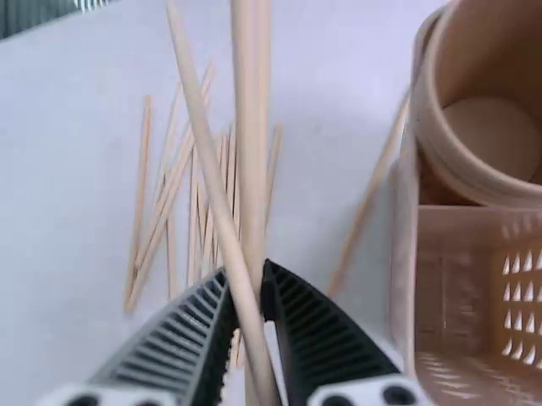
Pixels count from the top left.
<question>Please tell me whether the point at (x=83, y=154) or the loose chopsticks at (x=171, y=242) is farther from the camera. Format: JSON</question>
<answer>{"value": "point at (x=83, y=154)"}</answer>
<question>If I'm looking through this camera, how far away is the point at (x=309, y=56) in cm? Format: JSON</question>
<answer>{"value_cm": 34.7}</answer>
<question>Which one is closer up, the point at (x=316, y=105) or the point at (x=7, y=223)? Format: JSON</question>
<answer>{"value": "point at (x=316, y=105)"}</answer>
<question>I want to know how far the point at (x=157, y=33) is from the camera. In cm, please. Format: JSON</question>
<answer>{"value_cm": 40.4}</answer>
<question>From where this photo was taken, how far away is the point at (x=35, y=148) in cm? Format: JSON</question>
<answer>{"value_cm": 42.2}</answer>
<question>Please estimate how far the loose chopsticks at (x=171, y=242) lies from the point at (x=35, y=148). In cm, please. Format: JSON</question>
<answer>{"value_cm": 20.8}</answer>
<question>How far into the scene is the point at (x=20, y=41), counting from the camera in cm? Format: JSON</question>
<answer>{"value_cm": 46.3}</answer>
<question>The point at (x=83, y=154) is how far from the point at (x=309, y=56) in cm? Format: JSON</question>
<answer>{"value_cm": 25.0}</answer>
